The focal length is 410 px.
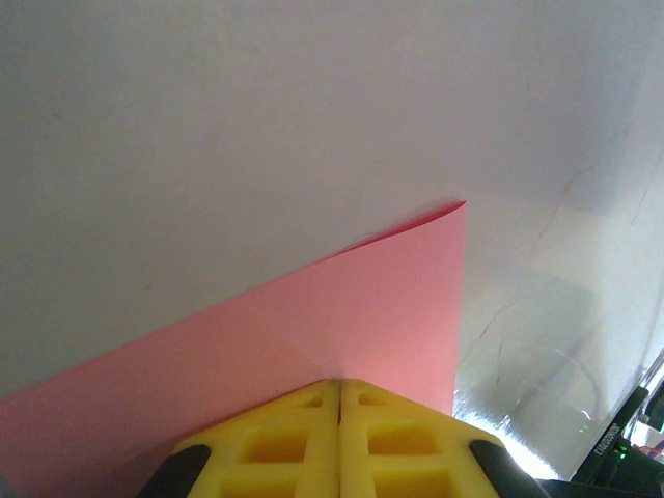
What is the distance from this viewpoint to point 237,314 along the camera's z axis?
7.1cm

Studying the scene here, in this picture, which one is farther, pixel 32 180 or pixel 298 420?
pixel 298 420

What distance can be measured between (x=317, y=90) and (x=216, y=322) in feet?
0.139

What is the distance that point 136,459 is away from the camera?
6.7cm

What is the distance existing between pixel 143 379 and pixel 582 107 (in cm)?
14.9

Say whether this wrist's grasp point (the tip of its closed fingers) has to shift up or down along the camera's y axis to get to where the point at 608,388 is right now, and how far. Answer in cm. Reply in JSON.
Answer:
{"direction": "down", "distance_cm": 7.5}

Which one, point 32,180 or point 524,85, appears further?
point 524,85

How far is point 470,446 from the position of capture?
2.45 inches

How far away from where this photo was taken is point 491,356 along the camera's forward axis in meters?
0.147

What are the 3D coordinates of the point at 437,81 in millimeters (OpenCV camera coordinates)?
(22, -35, 85)

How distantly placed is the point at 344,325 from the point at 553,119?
0.301 feet

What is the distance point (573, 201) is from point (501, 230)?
0.051 m

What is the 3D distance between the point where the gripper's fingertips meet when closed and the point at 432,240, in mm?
44

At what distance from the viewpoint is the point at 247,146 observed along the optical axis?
63mm

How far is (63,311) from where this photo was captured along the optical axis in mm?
53

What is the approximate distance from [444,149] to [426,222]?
0.057 feet

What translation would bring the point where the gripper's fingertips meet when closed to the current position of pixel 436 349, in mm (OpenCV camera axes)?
(29, -5, 26)

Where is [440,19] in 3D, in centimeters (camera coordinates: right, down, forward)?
(2.1, -4.6, 8.1)

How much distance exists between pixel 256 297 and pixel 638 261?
273 mm

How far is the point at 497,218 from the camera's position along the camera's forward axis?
11.9cm

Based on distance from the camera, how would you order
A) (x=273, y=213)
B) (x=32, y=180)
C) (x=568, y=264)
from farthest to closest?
(x=568, y=264) > (x=273, y=213) > (x=32, y=180)

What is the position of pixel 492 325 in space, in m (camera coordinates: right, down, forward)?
(0.055, 0.026, 0.140)

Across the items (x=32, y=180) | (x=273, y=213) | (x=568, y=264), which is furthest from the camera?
(x=568, y=264)

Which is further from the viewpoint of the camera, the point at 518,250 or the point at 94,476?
the point at 518,250

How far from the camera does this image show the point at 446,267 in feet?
0.360

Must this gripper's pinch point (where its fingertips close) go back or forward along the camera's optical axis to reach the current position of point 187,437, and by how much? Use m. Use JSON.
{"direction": "back", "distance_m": 0.022}

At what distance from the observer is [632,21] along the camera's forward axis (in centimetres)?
13.8
